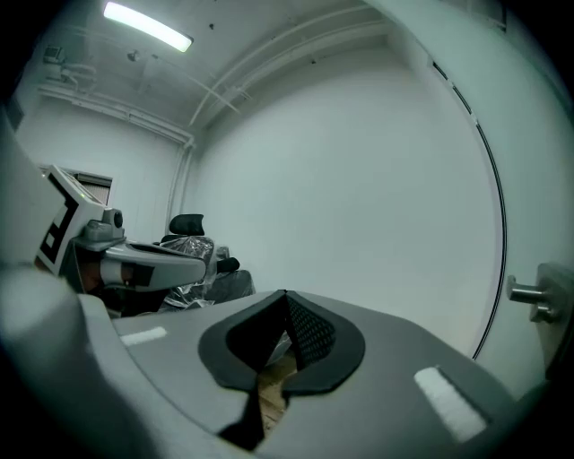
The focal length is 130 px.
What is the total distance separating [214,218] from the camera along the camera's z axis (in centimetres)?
161.1

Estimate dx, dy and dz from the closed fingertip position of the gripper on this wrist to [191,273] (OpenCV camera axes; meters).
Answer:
(-0.096, -0.002, 0.017)

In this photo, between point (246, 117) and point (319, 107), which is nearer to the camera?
point (319, 107)

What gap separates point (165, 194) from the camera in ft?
5.92

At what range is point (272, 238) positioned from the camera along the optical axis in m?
1.13

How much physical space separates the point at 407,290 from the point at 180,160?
3.36 m

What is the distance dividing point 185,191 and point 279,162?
1.96 meters

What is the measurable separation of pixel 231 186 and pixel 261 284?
112.2 centimetres

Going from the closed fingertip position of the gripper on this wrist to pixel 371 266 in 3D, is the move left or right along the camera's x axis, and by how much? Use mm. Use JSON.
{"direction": "right", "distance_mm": 535}

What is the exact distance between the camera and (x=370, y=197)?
781 millimetres

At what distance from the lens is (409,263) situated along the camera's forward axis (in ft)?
2.06

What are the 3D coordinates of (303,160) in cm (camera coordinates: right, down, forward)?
(13.3, -55.2, 104.3)

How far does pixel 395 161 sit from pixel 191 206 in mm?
2725

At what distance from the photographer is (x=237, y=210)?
139.4 cm

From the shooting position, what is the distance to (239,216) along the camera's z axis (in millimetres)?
1364

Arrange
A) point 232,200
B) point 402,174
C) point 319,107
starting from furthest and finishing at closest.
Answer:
1. point 232,200
2. point 319,107
3. point 402,174

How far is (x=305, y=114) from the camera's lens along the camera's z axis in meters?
1.07

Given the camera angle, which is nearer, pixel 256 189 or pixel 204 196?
pixel 256 189

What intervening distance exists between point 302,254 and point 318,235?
0.610ft

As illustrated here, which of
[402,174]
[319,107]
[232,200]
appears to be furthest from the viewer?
[232,200]

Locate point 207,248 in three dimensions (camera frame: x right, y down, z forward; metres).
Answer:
(-0.541, 0.148, 0.835)

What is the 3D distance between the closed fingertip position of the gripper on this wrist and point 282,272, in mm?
1007

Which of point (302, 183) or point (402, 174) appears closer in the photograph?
point (402, 174)

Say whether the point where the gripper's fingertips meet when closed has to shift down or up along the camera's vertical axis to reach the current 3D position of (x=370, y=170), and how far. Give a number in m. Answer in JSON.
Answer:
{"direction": "up", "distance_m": 0.430}

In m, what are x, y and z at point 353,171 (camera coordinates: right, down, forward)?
(0.459, -0.383, 0.843)

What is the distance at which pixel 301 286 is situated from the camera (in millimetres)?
970

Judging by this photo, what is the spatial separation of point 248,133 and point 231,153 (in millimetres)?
345
